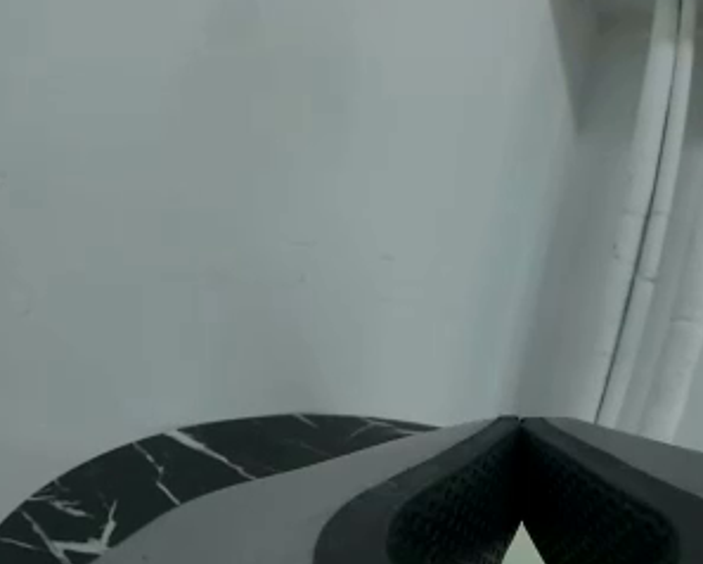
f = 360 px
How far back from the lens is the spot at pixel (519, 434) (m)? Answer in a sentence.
Measured from the camera, the spot at pixel (519, 434) is 0.094 metres away.
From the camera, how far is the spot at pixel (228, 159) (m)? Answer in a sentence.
The z-distance from the camera to the spot at pixel (228, 159) is 0.496 metres.
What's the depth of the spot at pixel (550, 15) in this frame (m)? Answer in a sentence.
The spot at pixel (550, 15) appears at a camera distance of 0.729 metres.
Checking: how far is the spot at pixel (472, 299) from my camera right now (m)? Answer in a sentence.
The camera sees the spot at pixel (472, 299) at a depth of 0.828 metres.
